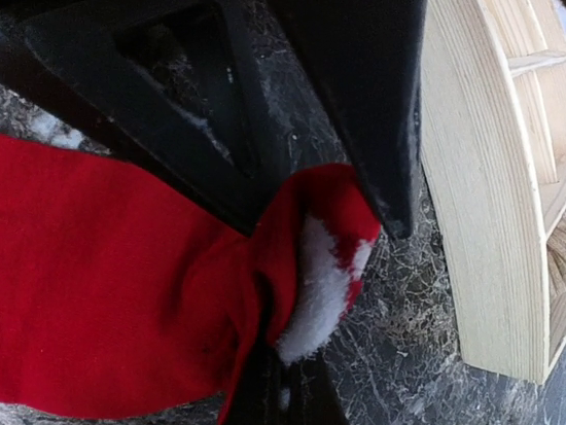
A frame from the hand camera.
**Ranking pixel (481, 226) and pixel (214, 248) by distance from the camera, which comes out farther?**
pixel (481, 226)

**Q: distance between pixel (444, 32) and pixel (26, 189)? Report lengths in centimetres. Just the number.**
14.1

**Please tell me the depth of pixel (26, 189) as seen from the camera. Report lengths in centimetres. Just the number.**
7.7

